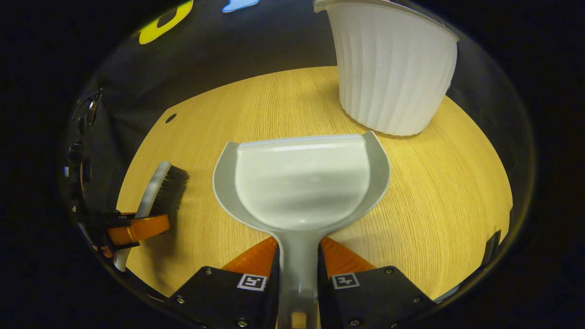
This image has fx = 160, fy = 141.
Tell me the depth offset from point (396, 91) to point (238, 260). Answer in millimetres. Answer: -53 millimetres
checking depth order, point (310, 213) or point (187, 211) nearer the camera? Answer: Point (310, 213)
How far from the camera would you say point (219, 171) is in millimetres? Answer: 163 millimetres
